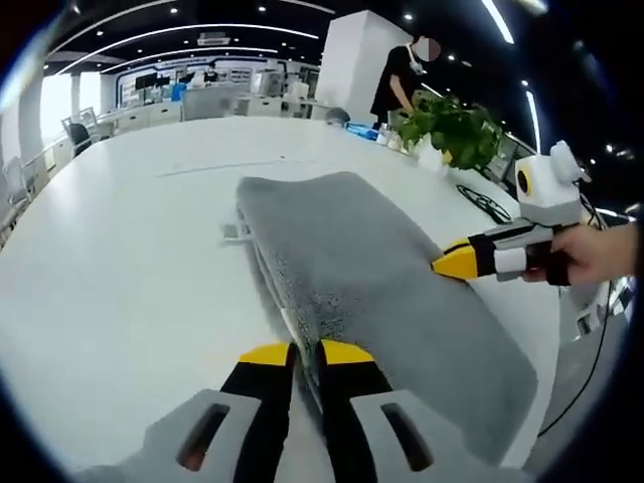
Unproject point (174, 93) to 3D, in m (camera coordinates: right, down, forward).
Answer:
(-1.998, -2.163, 1.949)

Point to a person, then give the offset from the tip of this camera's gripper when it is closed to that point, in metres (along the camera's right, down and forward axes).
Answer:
(397, 81), offset (0.556, -1.142, 0.904)

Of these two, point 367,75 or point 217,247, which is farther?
point 367,75

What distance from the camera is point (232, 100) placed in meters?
1.87

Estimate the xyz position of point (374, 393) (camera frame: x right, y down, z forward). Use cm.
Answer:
(2.2, 5.3, 6.1)

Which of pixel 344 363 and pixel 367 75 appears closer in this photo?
pixel 344 363

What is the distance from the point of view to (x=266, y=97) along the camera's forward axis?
6.693 feet

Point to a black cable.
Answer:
(483, 206)

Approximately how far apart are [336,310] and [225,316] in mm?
75

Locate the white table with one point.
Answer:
(121,252)

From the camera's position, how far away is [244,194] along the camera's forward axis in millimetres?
211

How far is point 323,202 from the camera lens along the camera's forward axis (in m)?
0.22

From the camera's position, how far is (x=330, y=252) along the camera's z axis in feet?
0.55

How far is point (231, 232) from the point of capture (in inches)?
7.76

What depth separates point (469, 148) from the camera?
44.1 cm

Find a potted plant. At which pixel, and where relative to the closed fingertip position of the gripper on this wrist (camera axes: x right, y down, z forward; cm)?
(453, 131), offset (41.0, -38.5, 33.9)

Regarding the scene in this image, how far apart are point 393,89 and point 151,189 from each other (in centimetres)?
148.4

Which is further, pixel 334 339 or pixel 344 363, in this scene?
pixel 334 339

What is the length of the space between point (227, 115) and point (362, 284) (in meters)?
2.43

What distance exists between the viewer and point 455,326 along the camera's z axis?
13.6cm

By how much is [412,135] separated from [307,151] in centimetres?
35.7

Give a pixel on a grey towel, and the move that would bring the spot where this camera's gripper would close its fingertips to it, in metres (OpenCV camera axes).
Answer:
(362, 272), offset (0.039, -0.030, 0.033)

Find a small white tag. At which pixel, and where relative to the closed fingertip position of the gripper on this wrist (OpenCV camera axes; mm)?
(233, 232), offset (-76, -62, 74)
